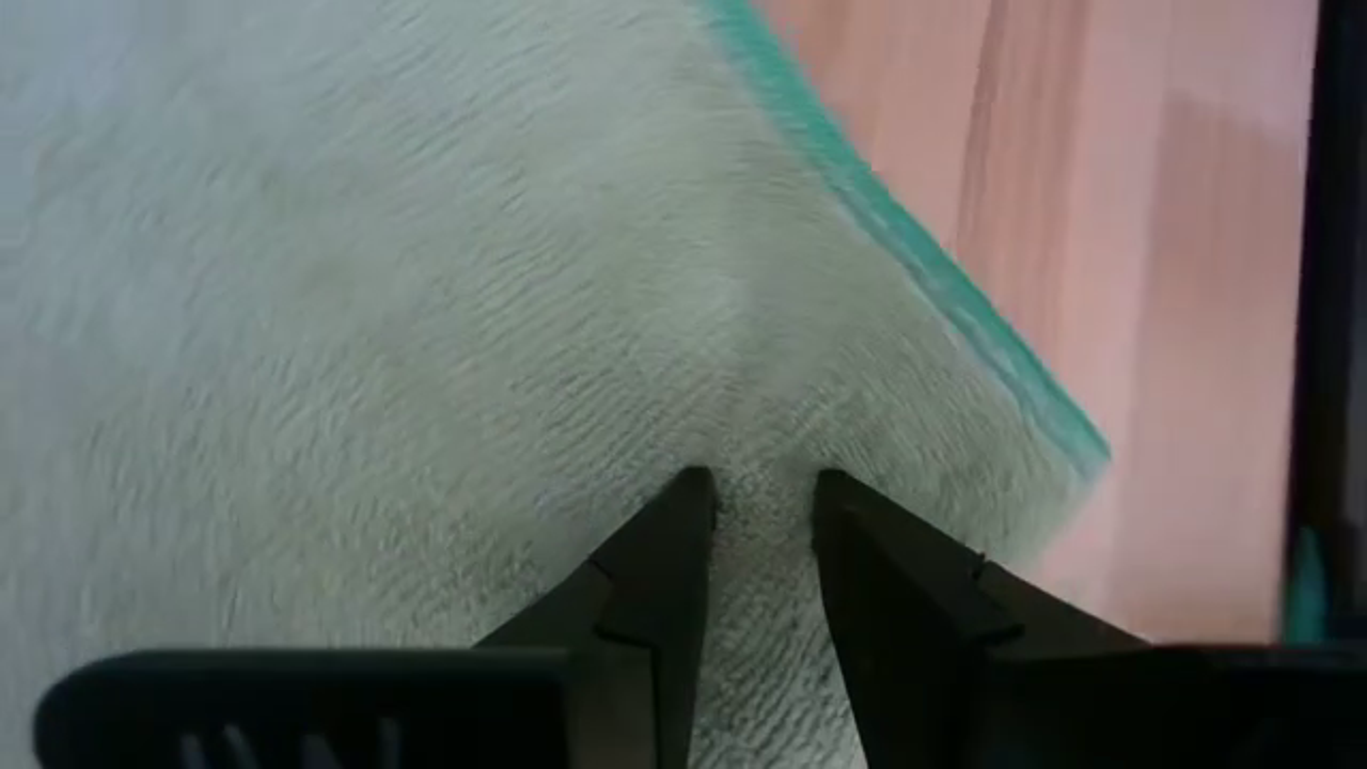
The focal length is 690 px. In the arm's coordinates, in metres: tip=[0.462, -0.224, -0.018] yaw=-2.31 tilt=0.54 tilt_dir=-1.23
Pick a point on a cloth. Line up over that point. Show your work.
Cloth: pixel (761, 503)
Spot straight below the gripper: (753, 512)
Error right in the picture ≈ -0.005 m
Error up in the picture ≈ 0.002 m
Picture right, in the arm's axes = (cos(yaw), sin(yaw)) = (cos(-2.31), sin(-2.31)) = (-0.674, -0.739)
Picture up, in the arm's axes = (-sin(yaw), cos(yaw)) = (0.739, -0.674)
Move = error right * picture right + error up * picture up = -0.005 * (-0.674, -0.739) + 0.002 * (0.739, -0.674) = (0.005, 0.002) m
Goal = tip + move = (0.462, -0.224) + (0.005, 0.002) = (0.467, -0.222) m
Length of the move = sqrt(0.005^2 + 0.002^2) = 0.005 m
Already lined up (within 0.02 m)? 0.005 < 0.02, so yes
